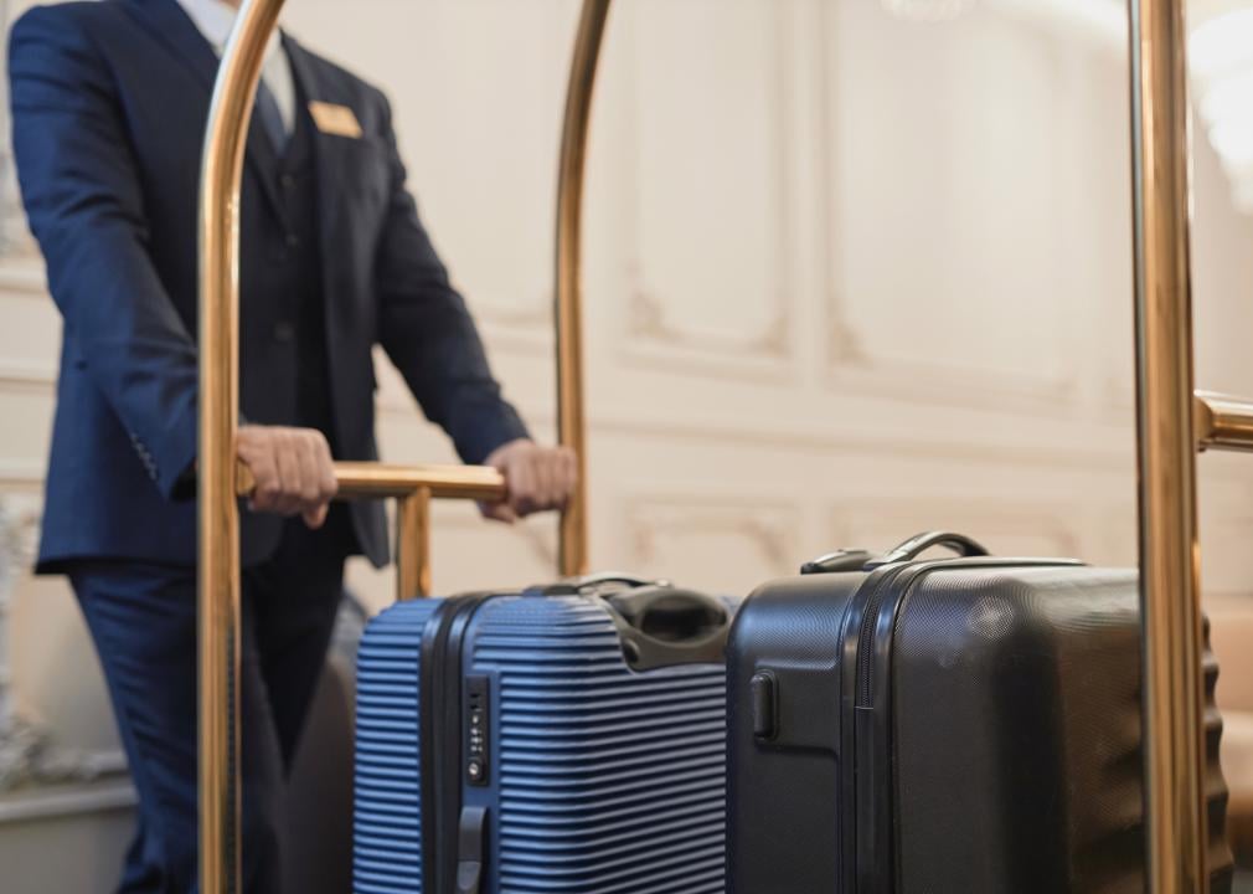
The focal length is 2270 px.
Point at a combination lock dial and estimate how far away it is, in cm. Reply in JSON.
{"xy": [478, 730], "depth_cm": 225.9}
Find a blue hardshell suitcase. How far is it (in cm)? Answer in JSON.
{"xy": [541, 741], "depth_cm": 222.6}
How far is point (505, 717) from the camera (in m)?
2.25
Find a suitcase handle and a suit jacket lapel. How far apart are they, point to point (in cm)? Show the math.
Suitcase handle: pixel (893, 555), depth ≈ 207.4 cm
Suit jacket lapel: pixel (321, 159), depth ≈ 279.6 cm
Gap across the image ≈ 76.8 cm
Depth gap = 279.6 − 207.4 = 72.2 cm
Straight-line distance = √(gap across the image² + depth gap²) = √(76.8² + 72.2²) = 105.4 cm
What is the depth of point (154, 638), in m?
2.62
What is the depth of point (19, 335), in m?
3.43
